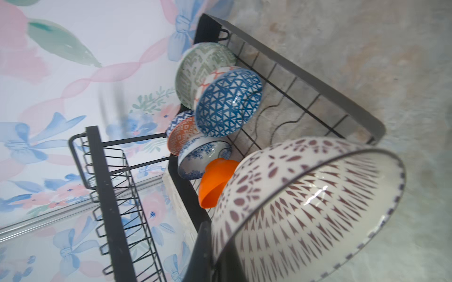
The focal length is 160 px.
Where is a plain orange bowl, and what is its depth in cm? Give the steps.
Location: (220, 169)
Opposite edges: (200, 205), (225, 159)
Apparent span = √((225 − 200)² + (205 − 159)²) = 52 px
True span ≈ 8.8 cm
Distance from the camera = focal length × true span ÷ apparent span = 160 × 8.8 ÷ 52 = 27.1 cm
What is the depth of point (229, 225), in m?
0.06
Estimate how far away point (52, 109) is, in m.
0.31
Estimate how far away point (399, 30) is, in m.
0.15
